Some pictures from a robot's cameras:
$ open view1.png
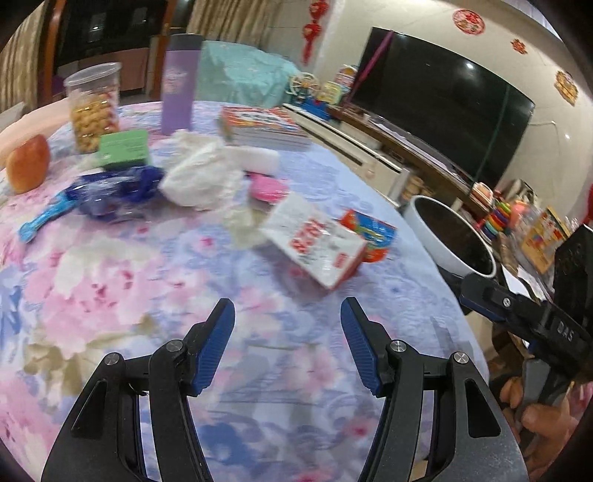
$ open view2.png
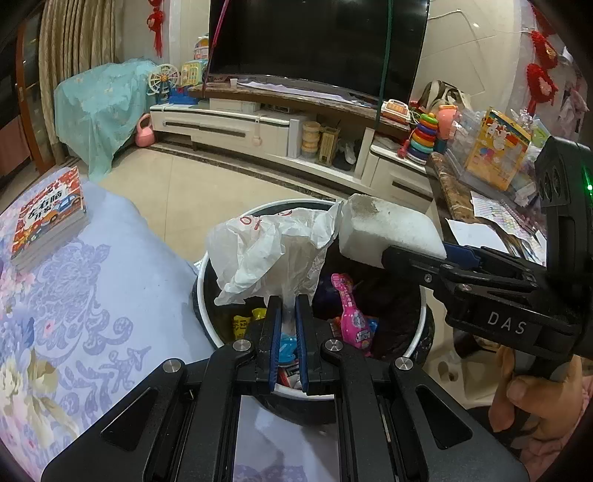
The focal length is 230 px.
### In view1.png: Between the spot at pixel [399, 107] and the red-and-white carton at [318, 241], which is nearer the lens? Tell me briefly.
The red-and-white carton at [318, 241] is nearer.

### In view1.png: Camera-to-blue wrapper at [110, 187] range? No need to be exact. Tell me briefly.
Its depth is about 6 in.

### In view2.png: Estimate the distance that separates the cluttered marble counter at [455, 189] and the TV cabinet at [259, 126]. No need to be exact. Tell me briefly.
I get 39 in.

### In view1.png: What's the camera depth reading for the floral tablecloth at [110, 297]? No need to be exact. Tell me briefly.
It's 5 in away.

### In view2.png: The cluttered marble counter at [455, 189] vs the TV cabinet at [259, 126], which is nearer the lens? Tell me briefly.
The cluttered marble counter is the nearer one.

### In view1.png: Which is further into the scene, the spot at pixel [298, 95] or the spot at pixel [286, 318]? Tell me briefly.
The spot at pixel [298, 95], by depth.

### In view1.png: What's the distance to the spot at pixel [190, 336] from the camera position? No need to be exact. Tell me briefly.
Maybe 3 in.

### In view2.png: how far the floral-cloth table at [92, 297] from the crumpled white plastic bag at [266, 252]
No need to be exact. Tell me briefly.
That's roughly 8 in.

